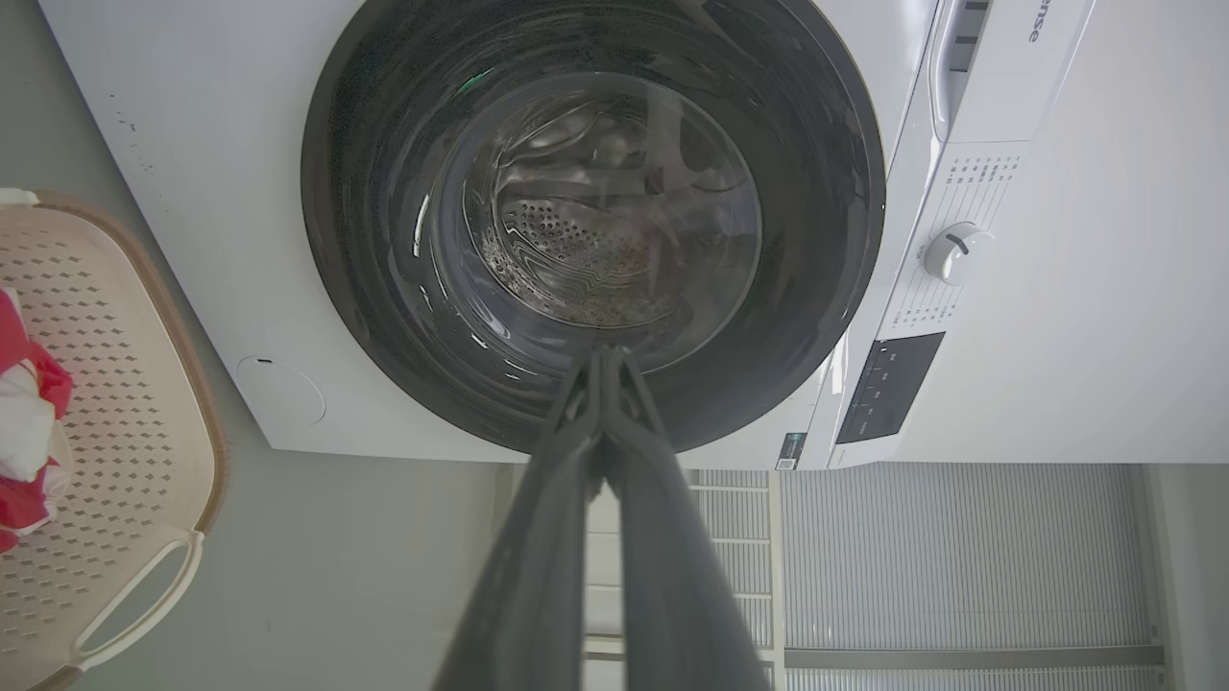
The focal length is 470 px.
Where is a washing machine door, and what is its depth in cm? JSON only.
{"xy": [383, 239], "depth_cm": 42.7}
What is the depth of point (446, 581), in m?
1.284
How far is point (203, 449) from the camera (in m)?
0.411
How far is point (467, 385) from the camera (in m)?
0.504
